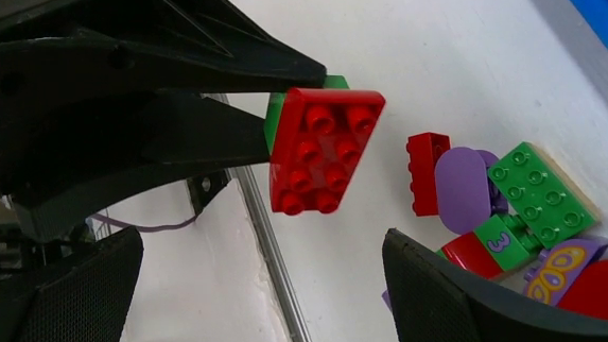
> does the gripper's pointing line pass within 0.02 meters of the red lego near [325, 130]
no
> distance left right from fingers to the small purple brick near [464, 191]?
right by 0.137 meters
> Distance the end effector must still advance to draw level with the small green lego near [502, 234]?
~0.063 meters
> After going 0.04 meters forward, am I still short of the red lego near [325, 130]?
no
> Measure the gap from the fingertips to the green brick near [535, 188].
~0.203 meters
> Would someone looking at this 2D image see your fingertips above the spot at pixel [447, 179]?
no
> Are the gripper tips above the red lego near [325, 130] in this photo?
no
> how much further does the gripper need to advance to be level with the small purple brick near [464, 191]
~0.104 meters
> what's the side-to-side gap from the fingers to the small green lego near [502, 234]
right by 0.147 meters
